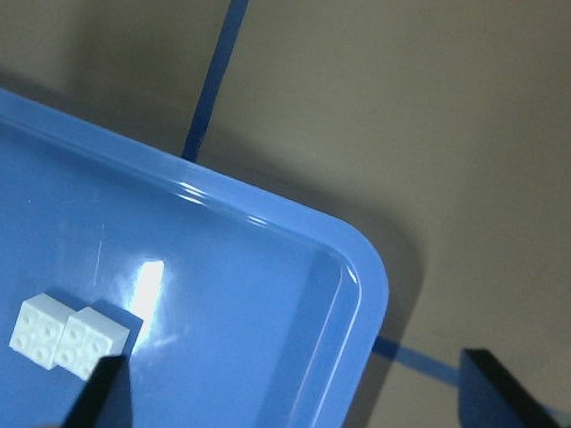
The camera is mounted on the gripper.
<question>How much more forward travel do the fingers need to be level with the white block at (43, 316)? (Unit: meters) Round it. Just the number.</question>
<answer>0.16</answer>
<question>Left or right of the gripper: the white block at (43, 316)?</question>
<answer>left</answer>
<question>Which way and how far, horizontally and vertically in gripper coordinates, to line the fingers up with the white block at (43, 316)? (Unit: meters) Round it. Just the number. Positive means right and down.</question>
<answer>[-0.14, 0.04]</answer>
